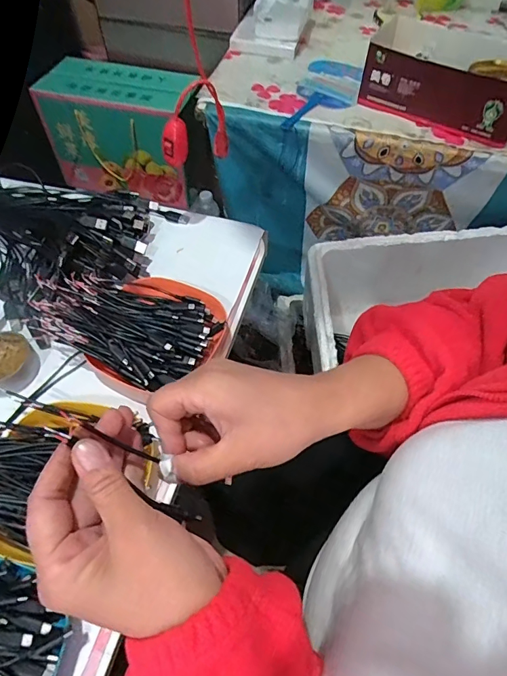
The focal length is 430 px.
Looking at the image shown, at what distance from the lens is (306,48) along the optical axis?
84.9 centimetres

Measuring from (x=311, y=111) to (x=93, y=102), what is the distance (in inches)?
16.99

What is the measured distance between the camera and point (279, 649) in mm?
206

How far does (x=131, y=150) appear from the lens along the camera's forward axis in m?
0.918

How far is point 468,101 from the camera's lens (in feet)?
2.131

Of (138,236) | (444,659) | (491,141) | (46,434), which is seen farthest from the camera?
(491,141)

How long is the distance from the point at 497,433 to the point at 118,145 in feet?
3.026

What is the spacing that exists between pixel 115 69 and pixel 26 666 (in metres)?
1.000

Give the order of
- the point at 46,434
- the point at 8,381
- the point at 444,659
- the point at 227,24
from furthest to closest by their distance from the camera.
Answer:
the point at 227,24, the point at 8,381, the point at 46,434, the point at 444,659

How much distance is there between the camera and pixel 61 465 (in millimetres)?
236

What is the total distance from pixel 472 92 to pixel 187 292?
0.524 m

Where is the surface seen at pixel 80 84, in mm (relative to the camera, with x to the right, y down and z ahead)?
(-352, -516, 878)

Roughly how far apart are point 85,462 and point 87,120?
0.861m

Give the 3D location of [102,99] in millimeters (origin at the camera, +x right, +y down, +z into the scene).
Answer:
(-293, -463, 840)

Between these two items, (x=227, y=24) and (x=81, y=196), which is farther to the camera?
(x=227, y=24)

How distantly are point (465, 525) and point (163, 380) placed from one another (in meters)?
0.292

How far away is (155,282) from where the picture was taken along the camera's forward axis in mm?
503

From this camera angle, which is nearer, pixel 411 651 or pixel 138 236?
pixel 411 651

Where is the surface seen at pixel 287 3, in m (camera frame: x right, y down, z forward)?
(0.059, -0.586, 0.756)

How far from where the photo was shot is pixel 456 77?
63.0 centimetres

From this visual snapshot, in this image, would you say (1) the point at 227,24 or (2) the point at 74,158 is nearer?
(1) the point at 227,24

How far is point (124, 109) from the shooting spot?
0.840m

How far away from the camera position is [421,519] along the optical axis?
0.246 metres
